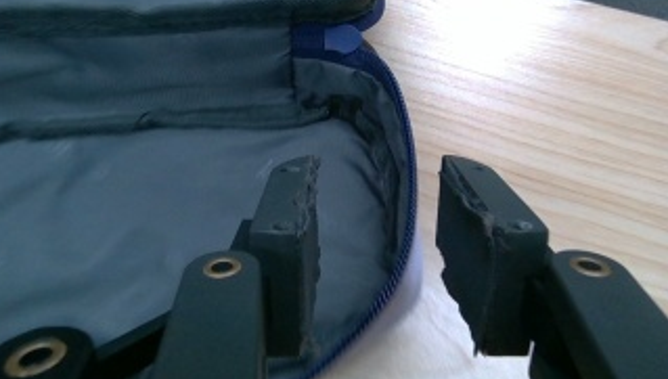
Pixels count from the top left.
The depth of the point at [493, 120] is 19 cm.
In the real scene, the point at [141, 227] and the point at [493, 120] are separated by 15 cm, point to point.
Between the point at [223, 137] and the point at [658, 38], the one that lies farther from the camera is the point at [658, 38].
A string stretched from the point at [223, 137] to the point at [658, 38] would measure 21 cm.
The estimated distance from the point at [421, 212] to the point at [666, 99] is 13 cm.
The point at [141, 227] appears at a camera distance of 17 cm.
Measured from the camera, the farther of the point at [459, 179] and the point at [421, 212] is the point at [421, 212].
